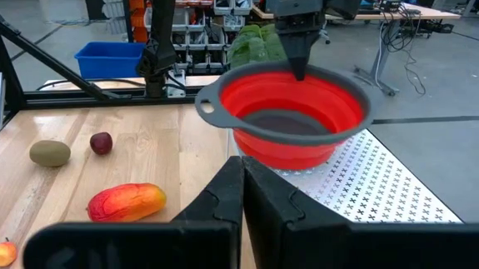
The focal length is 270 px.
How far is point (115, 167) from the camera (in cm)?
53.8
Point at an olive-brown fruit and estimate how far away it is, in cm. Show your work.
Position in the image: (50, 151)
Endpoints: (48, 165), (51, 141)
Span in the image = √((51 - 48)² + (165 - 141)²) = 24 px
Physical span ≈ 4.8 cm
Distance = focal length × physical span / span in the image = 270 × 4.8 / 24 = 54.0 cm
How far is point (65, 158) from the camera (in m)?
0.530
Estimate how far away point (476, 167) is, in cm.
185.2
